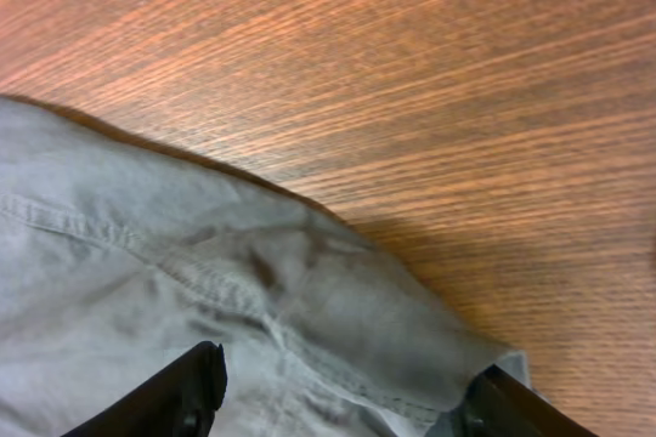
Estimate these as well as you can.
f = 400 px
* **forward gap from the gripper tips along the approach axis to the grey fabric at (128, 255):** 8 cm
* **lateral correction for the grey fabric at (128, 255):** Left
